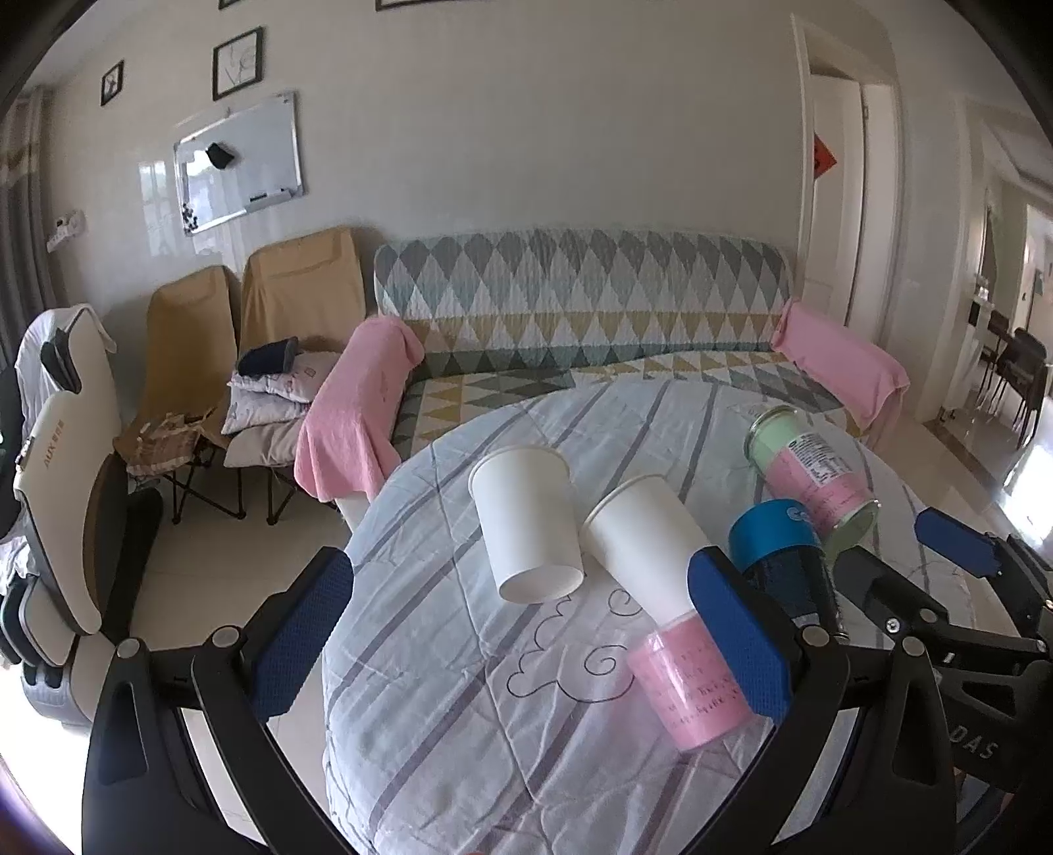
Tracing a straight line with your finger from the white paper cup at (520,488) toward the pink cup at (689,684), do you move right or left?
right
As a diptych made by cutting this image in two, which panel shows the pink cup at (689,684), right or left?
right
